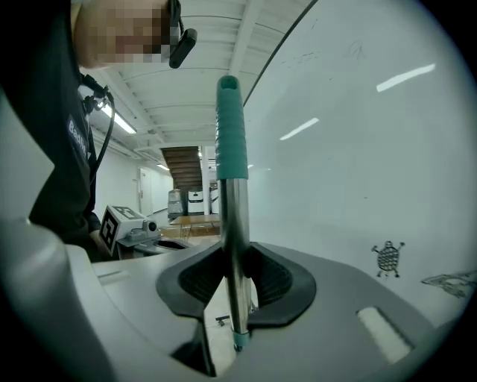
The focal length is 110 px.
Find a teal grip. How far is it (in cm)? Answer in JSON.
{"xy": [231, 126], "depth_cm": 7.6}
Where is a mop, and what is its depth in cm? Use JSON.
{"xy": [232, 217], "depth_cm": 7.8}
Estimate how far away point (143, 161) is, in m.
3.678
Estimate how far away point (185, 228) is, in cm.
274.9
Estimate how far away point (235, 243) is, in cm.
7.8
